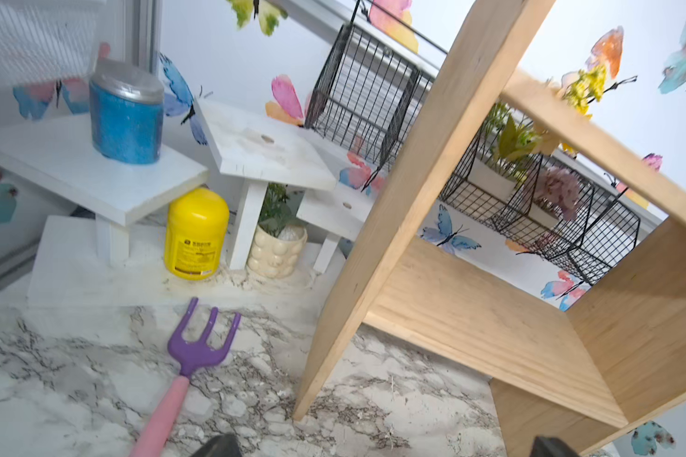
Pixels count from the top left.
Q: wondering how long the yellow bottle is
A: 12.8 cm
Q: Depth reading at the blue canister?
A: 32.4 cm
